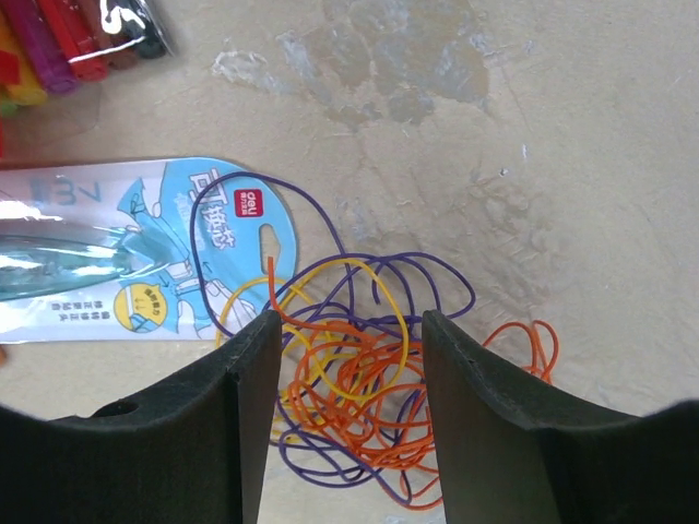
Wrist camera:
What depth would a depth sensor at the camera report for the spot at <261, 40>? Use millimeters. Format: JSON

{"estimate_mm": 193}

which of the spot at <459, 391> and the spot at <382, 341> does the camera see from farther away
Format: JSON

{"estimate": "spot at <382, 341>"}

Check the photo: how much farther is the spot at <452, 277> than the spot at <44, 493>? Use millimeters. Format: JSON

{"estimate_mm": 183}

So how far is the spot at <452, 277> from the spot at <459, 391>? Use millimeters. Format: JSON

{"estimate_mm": 133}

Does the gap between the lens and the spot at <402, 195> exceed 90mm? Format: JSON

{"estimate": true}

